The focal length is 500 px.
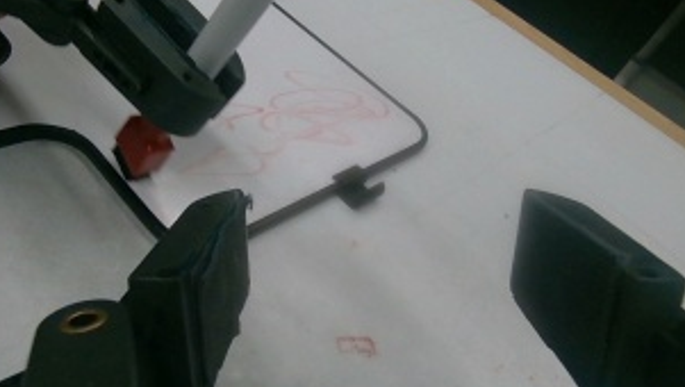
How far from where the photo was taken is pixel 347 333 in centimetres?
17.3

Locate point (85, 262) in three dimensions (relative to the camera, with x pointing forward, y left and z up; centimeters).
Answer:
(16.0, 8.4, -2.3)

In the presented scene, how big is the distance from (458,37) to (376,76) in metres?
0.121

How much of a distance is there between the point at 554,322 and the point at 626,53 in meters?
1.754

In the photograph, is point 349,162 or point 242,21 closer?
point 242,21

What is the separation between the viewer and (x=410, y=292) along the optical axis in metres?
0.196

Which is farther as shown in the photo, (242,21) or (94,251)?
(94,251)

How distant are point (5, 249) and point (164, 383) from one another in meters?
0.116

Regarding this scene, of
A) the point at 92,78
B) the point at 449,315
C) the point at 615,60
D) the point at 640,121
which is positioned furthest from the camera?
the point at 615,60

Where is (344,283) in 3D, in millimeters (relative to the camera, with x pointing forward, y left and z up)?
(188, -1, -34)

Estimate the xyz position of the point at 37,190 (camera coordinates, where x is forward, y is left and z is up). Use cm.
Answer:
(17.3, 10.7, 0.1)

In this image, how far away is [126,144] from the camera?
6.94 inches

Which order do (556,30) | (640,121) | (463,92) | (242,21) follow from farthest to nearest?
1. (556,30)
2. (640,121)
3. (463,92)
4. (242,21)

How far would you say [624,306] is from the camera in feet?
0.237

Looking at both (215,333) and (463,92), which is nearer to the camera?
(215,333)

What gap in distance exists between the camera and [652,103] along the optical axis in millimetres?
1538

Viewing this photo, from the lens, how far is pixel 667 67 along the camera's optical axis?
1479mm

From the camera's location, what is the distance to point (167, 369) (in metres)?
0.070

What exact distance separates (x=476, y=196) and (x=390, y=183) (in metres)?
0.049

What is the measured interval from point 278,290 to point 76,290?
0.065 metres

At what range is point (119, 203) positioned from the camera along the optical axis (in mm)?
180

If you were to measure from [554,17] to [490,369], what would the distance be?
1.848 m

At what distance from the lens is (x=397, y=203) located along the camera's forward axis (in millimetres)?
230
